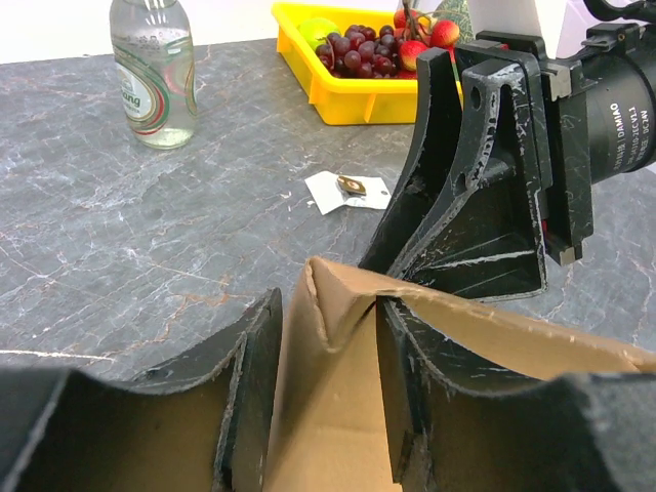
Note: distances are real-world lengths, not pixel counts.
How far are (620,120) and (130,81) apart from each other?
35.3cm

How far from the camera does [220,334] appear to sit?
9.9 cm

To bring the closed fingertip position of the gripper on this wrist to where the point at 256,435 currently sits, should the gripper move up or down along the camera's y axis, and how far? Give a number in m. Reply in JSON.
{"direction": "down", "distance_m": 0.024}

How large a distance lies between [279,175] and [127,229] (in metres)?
0.150

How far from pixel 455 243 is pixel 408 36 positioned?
479mm

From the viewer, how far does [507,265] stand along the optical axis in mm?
182

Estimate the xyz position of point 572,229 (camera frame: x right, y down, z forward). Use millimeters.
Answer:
(99, -8, 166)

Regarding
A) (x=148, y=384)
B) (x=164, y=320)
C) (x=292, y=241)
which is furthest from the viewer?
(x=292, y=241)

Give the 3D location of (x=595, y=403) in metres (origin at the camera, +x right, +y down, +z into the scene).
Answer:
(0.021, 0.012, 0.032)

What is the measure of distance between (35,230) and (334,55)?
372 millimetres

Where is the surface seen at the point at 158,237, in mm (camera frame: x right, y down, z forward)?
(-141, -8, 320)

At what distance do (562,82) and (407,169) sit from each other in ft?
0.286

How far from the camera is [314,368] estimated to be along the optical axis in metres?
0.135

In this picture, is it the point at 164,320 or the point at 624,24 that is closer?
the point at 624,24

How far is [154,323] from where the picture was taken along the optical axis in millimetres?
270

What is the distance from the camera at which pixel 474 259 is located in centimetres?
17.9

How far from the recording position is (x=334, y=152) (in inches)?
17.73

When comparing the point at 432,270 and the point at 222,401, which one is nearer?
the point at 222,401

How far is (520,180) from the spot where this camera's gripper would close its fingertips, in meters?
0.086

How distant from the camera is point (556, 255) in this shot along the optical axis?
176mm

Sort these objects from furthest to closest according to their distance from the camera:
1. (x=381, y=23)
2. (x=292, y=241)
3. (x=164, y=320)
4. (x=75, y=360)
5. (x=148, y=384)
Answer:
(x=381, y=23) → (x=292, y=241) → (x=164, y=320) → (x=75, y=360) → (x=148, y=384)

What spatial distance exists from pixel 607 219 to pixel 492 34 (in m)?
0.399

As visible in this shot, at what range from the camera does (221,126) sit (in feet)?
1.452

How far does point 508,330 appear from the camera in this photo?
15.1 cm

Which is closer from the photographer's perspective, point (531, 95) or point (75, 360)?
point (531, 95)

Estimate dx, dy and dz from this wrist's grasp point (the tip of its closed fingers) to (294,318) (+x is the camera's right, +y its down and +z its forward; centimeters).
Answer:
(-1.3, 0.8, 0.5)

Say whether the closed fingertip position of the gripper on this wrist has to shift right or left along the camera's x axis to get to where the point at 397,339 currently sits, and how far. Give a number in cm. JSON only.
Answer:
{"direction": "right", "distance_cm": 1.7}
